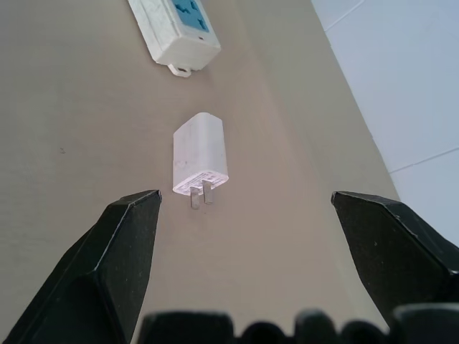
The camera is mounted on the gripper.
(1) Let me know the length of the white charger near x=199, y=153. [m]
Solution: about 0.057 metres
(2) Determine the physical width of the white charger near x=199, y=153. [m]
Solution: about 0.037 metres
